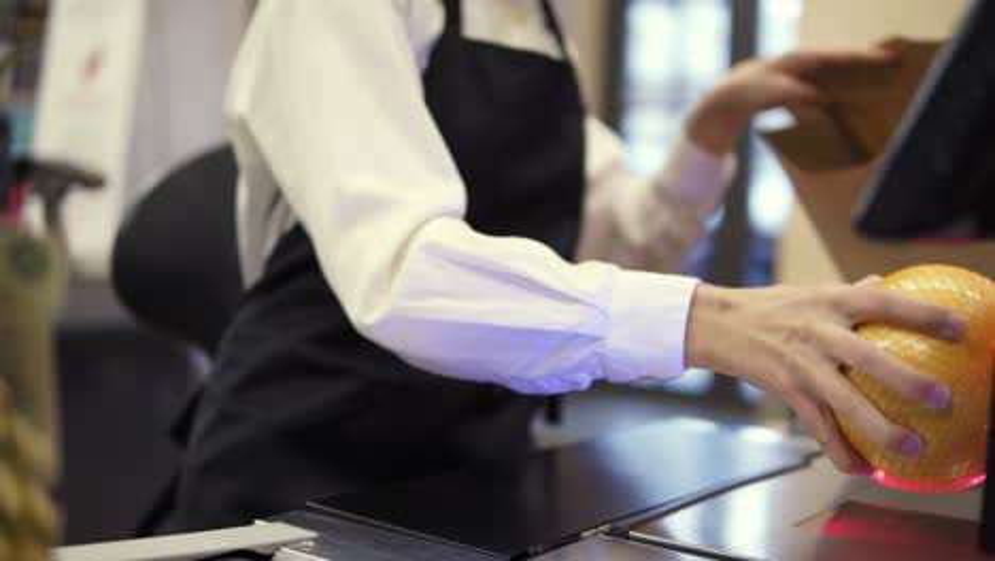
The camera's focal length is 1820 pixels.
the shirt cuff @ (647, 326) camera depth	1.23 m
